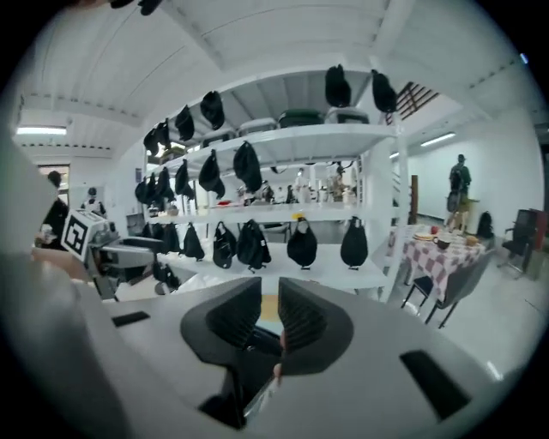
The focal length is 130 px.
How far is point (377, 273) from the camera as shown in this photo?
663mm

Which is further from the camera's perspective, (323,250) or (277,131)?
(323,250)

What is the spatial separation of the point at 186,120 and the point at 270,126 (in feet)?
1.88

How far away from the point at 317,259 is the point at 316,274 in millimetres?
207

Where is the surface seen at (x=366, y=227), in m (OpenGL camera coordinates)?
(0.865, -0.109, -1.049)

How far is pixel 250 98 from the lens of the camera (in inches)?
29.44

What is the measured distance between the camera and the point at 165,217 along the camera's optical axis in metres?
0.86

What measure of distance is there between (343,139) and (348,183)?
3.28m

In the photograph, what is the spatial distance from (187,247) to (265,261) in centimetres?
53.0

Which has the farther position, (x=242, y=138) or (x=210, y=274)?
(x=210, y=274)

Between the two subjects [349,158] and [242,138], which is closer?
[242,138]

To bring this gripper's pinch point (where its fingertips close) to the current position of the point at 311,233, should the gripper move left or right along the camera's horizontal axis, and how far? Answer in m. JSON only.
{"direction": "right", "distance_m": 0.189}

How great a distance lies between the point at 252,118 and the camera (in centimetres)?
105.3

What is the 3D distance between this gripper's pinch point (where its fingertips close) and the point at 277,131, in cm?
68.6

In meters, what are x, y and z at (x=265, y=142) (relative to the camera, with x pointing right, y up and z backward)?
(-0.043, 0.394, -0.642)

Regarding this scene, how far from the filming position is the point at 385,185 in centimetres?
88.5

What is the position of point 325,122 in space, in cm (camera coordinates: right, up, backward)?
(33.7, 60.8, -69.8)

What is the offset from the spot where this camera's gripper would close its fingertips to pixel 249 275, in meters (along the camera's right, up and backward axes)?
(-0.147, -0.327, -0.665)

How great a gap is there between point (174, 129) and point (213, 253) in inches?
45.57

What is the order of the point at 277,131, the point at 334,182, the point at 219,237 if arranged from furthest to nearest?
the point at 334,182 > the point at 219,237 > the point at 277,131

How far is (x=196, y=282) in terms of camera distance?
1.32 metres

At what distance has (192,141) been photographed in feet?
4.37

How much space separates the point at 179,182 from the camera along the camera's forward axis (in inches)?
27.63

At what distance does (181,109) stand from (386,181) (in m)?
1.76

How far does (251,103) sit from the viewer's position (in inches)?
32.02

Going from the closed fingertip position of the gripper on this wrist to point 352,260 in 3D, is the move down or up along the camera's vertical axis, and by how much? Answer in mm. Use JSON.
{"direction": "down", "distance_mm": 171}

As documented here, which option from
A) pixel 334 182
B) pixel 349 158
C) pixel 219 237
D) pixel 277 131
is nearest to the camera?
pixel 277 131
